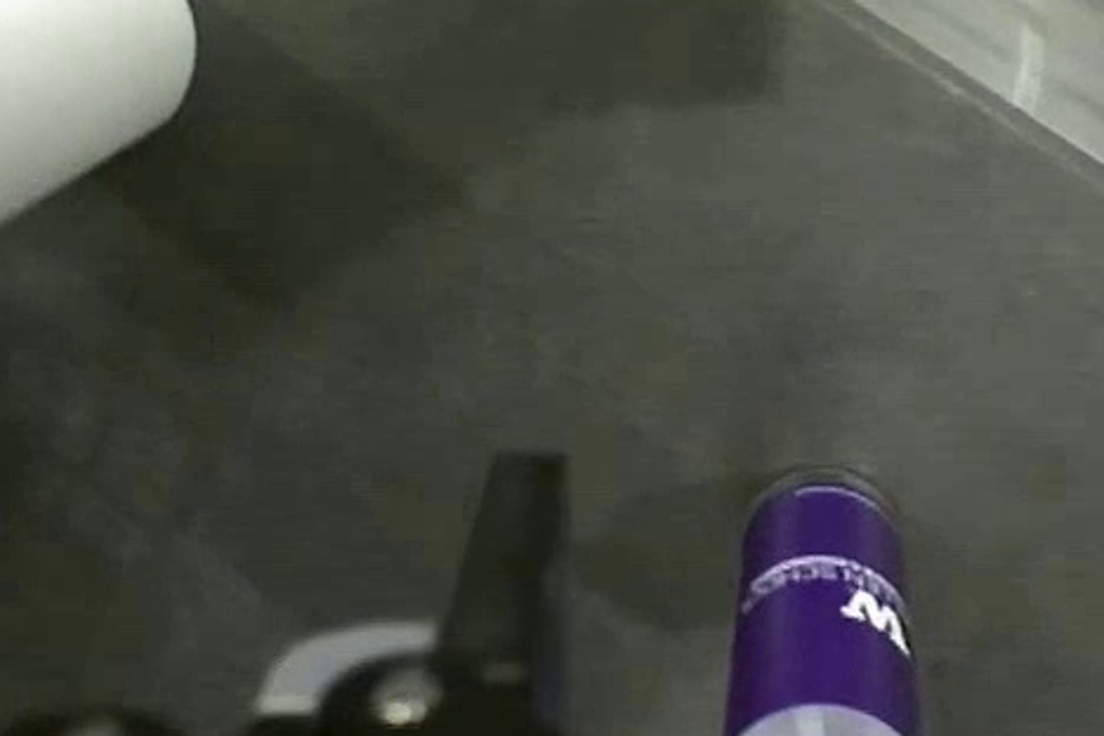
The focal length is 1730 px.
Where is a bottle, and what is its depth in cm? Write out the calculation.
Pixel: (826, 640)
Opposite edges: (727, 690), (918, 690)
Span in the image = 918 − 727 = 191 px
Actual span ≈ 4.5 cm
Depth = focal length × actual span ÷ span in the image = 1730 × 4.5 ÷ 191 = 40.8 cm
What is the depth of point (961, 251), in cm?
48.8
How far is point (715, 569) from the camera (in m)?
0.53
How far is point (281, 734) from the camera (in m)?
0.12
